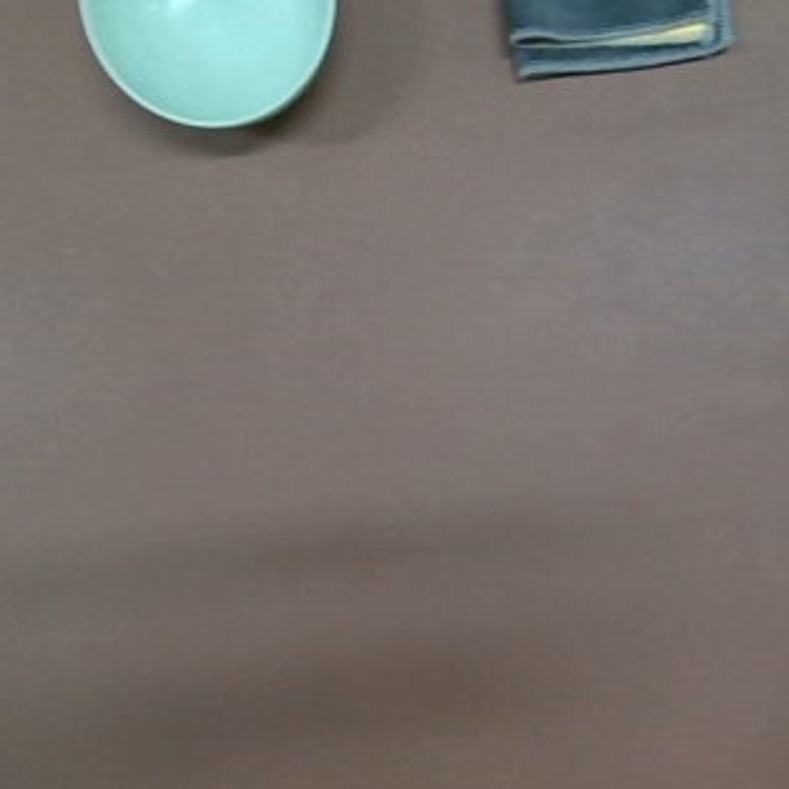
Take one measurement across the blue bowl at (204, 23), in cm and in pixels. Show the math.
Physical span ≈ 12.9 cm
Opposite edges: (86, 31), (330, 31)
Apparent span = 330 − 86 = 244 px
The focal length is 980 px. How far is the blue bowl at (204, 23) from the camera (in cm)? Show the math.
Depth = focal length × physical span / apparent span = 980 × 12.9 / 244 = 51.8 cm
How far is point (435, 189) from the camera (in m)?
0.570
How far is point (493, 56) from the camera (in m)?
0.555
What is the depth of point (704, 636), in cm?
60.7
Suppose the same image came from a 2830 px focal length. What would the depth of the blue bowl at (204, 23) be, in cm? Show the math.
Depth = focal length × physical span / apparent span = 2830 × 12.9 / 244 = 149.6 cm
